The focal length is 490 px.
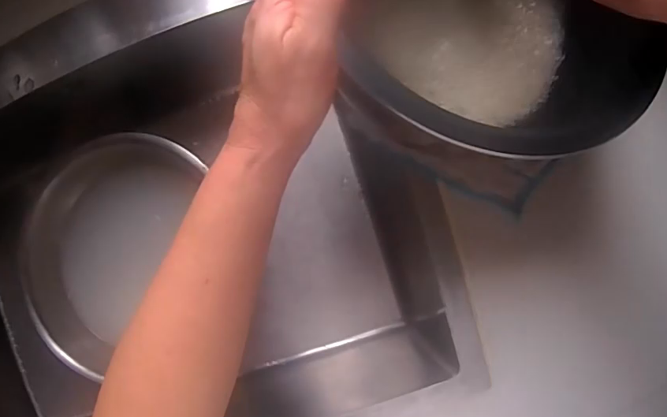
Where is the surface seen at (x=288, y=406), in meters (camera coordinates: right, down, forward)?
(-0.058, 0.241, 0.560)

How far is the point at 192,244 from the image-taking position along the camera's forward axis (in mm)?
239

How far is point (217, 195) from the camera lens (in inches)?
9.49

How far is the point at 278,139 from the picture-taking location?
0.235 meters

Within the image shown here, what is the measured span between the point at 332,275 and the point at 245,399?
194mm

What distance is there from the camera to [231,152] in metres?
0.244

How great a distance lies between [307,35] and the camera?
0.218 metres

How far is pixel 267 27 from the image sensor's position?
0.727 feet

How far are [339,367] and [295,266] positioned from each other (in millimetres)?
130

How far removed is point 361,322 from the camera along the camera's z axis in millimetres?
553

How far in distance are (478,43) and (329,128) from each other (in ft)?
0.798

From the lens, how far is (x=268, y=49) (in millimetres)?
220

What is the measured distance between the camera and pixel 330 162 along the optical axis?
0.567 meters

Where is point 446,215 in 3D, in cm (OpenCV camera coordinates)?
(9.2, 0.5, 38.8)

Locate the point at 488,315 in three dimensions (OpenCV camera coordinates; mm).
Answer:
(130, 88, 385)
